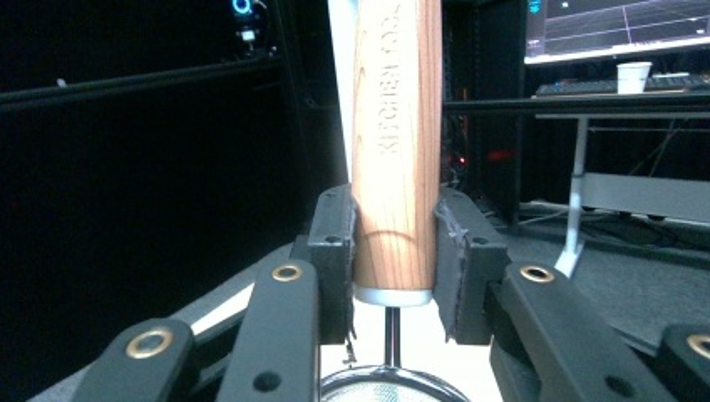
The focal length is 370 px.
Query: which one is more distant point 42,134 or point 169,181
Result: point 169,181
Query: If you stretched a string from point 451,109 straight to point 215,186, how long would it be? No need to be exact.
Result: 0.82 meters
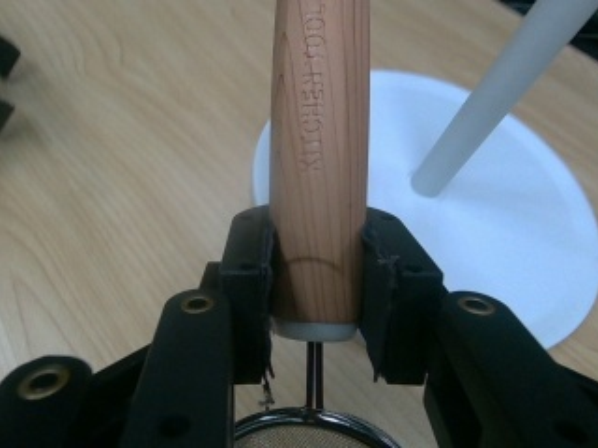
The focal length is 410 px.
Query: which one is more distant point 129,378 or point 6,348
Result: point 6,348
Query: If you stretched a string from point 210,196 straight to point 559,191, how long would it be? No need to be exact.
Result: 0.22 meters
